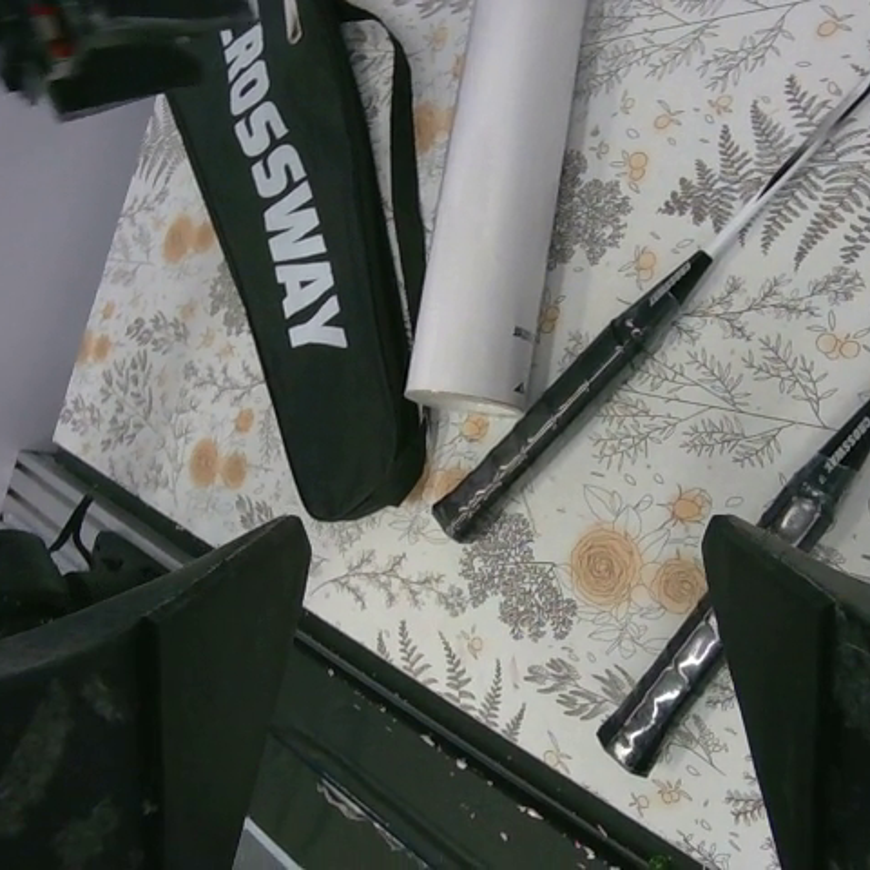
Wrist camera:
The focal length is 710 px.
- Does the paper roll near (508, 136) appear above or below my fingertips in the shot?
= above
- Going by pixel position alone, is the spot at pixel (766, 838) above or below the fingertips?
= below
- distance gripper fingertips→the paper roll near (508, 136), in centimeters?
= 29.1
